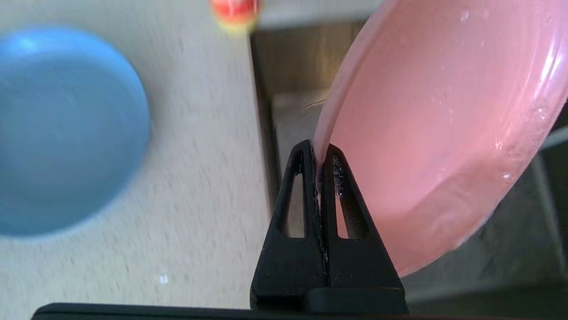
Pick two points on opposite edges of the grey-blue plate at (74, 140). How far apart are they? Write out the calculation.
Actual size ~ 19.6 cm
Endpoints: (74, 30), (74, 223)
Size in the image = 223 - 30 = 193 px
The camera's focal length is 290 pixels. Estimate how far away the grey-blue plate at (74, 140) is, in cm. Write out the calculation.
Distance from the camera = focal length * actual size / size in the image = 290 * 19.6 / 193 = 29.5 cm
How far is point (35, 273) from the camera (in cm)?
26.9
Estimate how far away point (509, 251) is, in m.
0.49
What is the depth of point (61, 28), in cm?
30.7
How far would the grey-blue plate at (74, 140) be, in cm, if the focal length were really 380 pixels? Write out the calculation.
Distance from the camera = focal length * actual size / size in the image = 380 * 19.6 / 193 = 38.6 cm
